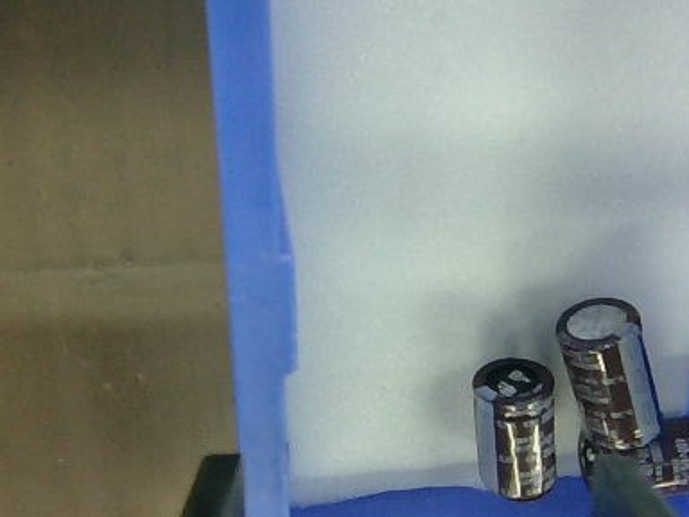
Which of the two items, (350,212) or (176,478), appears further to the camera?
(176,478)

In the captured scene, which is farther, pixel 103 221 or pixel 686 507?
pixel 686 507

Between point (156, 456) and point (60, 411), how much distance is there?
4.4cm

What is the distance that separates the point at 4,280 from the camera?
0.306 meters

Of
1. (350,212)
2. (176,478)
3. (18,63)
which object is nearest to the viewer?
(18,63)

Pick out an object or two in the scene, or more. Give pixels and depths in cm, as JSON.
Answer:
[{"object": "cylinders", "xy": [600, 392], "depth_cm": 32.1}]

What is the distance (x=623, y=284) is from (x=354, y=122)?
13.2 cm

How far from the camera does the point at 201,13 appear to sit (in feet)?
0.907

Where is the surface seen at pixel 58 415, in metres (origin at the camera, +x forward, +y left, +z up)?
(0.334, 0.114, -0.063)

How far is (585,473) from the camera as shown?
0.357 metres

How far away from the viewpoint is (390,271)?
1.060 feet

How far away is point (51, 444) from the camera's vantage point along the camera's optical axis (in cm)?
33.9

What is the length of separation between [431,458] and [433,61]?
175 millimetres

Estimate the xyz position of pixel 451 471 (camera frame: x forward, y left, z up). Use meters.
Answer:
(0.371, -0.047, -0.094)

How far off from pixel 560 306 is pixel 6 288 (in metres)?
0.216

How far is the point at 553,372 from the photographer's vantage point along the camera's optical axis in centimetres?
35.5

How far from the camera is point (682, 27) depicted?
0.293m

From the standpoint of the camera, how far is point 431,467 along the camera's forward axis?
0.368 meters
